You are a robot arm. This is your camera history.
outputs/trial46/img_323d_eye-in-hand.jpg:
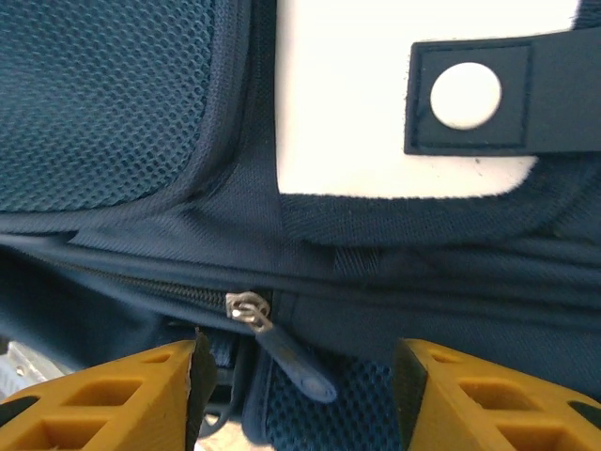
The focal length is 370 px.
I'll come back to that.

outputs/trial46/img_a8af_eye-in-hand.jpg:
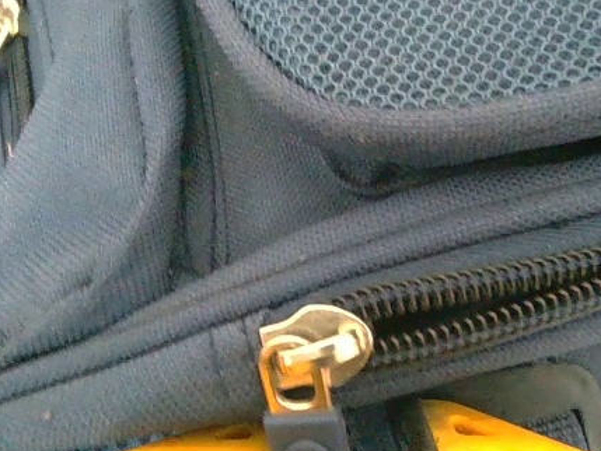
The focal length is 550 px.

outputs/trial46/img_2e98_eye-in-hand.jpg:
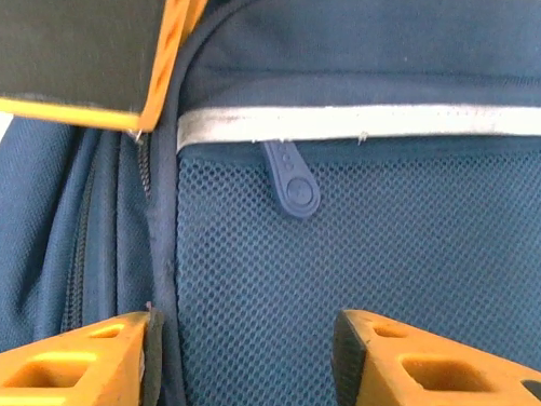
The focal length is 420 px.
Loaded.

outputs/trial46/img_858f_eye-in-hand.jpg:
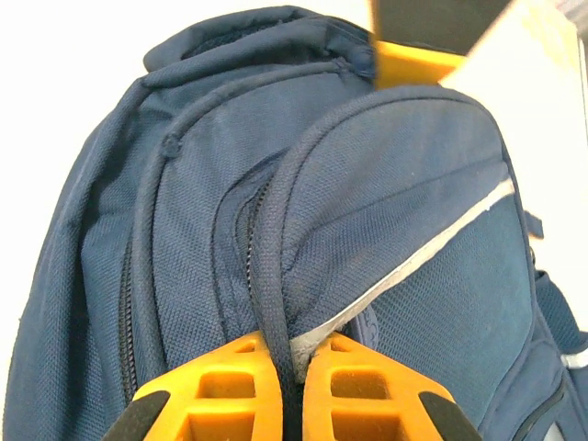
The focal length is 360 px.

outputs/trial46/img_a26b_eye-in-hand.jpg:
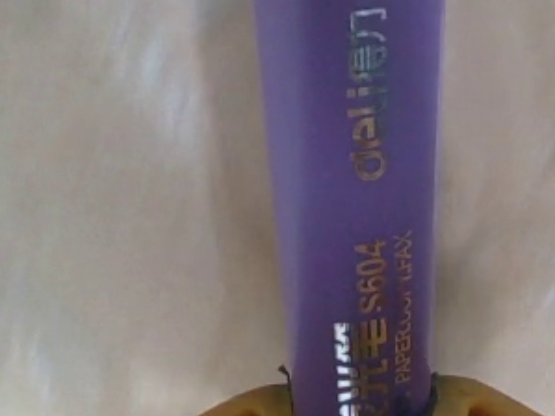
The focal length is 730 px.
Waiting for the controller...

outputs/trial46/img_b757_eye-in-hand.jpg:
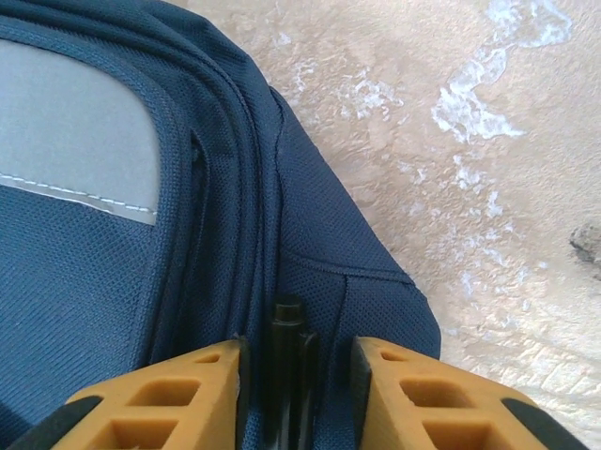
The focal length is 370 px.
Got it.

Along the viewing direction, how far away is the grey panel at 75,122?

It's roughly 84 millimeters from the lens.

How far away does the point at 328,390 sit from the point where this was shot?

Somewhere near 98 millimeters.

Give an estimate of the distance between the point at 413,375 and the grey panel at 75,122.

Just about 93 millimeters.

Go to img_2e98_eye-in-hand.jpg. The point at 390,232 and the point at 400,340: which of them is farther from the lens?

The point at 390,232 lies farther out.

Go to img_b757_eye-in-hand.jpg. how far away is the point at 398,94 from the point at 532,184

Roughly 57 millimeters.

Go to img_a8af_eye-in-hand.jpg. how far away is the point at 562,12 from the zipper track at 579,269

Roughly 38 millimeters in a straight line.

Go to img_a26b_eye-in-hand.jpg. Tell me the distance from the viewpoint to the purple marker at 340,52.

Roughly 57 millimeters.

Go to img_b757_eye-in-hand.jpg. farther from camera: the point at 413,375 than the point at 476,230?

no

